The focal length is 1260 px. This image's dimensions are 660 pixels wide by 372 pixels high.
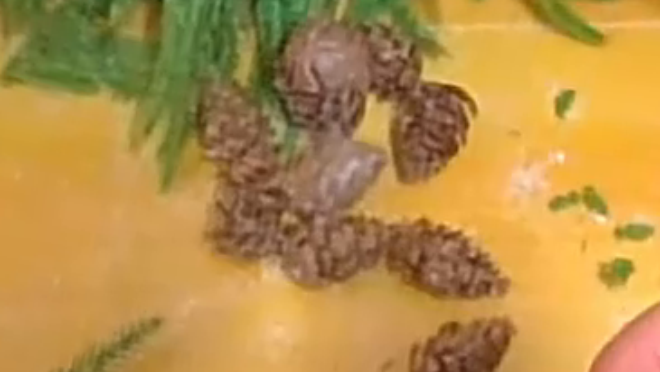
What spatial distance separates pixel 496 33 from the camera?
1.472 ft

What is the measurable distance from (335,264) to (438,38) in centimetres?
9.7

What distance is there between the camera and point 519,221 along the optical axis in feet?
1.38

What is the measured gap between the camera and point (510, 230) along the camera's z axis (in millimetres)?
421

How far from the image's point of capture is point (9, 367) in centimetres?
40.1

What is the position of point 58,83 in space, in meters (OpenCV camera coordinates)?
(-0.093, -0.035, 0.449)

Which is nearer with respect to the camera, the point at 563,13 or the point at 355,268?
the point at 355,268

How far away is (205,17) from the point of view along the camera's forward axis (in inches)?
16.43

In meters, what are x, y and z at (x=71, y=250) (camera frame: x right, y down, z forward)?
(-0.084, 0.021, 0.421)

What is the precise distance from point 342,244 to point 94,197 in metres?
0.09

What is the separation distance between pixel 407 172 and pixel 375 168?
0.037 feet

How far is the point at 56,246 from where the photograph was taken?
0.42 m

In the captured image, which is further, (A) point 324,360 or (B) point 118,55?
(B) point 118,55

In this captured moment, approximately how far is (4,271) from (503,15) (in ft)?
0.63

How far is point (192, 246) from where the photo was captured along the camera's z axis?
1.383 feet

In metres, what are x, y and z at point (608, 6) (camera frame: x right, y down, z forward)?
(0.100, -0.065, 0.451)

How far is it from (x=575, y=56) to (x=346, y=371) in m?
0.14

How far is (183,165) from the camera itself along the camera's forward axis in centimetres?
43.2

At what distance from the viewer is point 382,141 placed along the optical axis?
430 millimetres

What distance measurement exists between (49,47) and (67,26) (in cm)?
1.0
